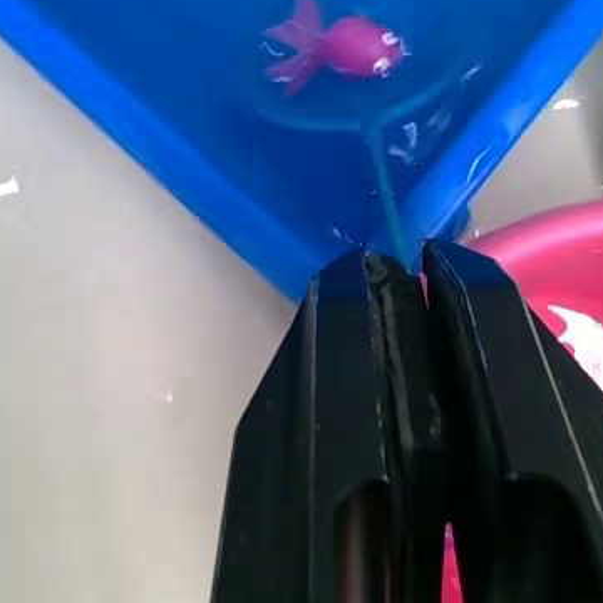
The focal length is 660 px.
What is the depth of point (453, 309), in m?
0.071
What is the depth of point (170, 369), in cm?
22.5
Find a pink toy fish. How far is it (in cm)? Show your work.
Position in the image: (345, 46)
Endpoints: (270, 29), (367, 76)
Apparent size = √((367 − 270)² + (76 − 29)²) = 108 px
True size ≈ 3.4 cm
Distance from the camera = focal length × true size ÷ apparent size = 660 × 3.4 ÷ 108 = 20.8 cm
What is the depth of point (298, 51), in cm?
20.0
